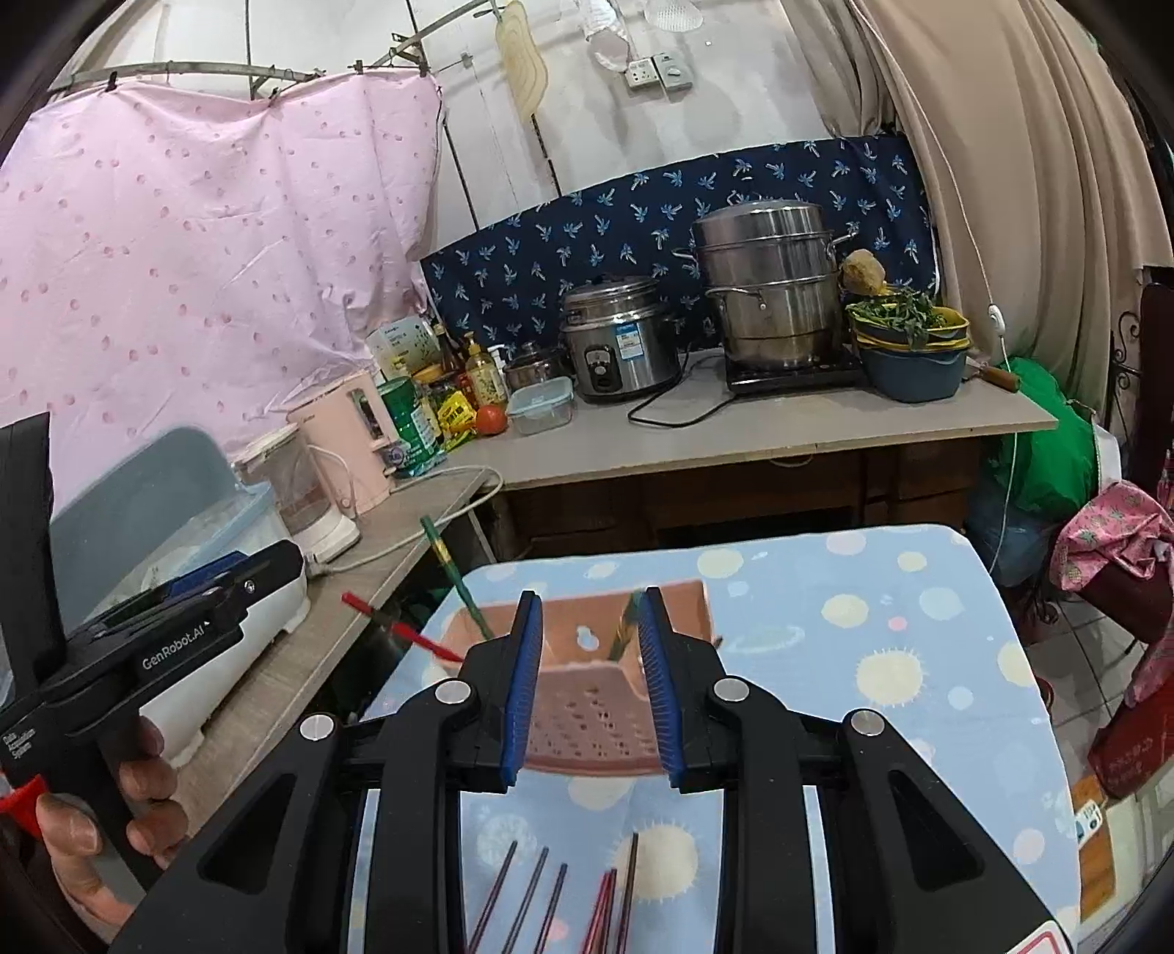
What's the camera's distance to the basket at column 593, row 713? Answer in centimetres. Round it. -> 27 centimetres.
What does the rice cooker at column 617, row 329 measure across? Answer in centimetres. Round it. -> 24 centimetres.
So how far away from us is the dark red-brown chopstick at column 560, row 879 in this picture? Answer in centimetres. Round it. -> 24 centimetres.
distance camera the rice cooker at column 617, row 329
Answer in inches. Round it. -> 36 inches.
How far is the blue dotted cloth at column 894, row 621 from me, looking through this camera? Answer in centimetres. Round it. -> 34 centimetres.
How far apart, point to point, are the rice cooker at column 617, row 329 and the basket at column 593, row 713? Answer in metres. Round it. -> 0.80 metres.
